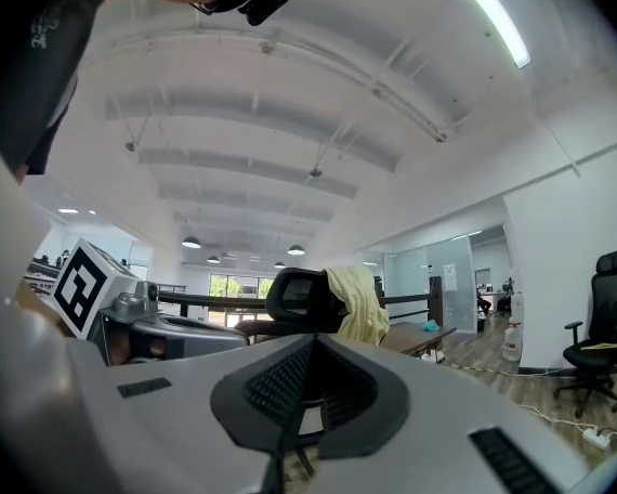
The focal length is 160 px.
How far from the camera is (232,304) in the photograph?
1.09 metres

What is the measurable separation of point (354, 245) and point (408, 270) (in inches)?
76.61

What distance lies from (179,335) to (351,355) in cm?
13.4

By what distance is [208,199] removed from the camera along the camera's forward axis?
166.22 inches

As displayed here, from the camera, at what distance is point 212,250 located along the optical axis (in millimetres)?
6326

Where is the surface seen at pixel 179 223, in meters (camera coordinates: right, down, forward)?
(-4.636, -0.875, 5.055)

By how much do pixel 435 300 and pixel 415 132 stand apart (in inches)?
109.33

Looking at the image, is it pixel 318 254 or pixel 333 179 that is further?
pixel 318 254

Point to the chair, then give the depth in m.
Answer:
(298, 295), 0.434 m

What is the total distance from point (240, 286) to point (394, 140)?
20.803 ft

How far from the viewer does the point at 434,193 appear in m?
2.27

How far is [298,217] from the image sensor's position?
510.6cm

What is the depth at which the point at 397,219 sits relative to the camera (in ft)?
10.01

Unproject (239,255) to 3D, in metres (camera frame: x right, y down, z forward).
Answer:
(-2.822, 0.315, 6.463)

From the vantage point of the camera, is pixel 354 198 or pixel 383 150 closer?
pixel 383 150

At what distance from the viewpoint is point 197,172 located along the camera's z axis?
336.4 cm

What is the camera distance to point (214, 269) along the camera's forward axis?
6.18m

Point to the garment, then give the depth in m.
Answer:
(359, 301), 0.292 m

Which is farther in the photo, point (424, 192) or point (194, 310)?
point (194, 310)
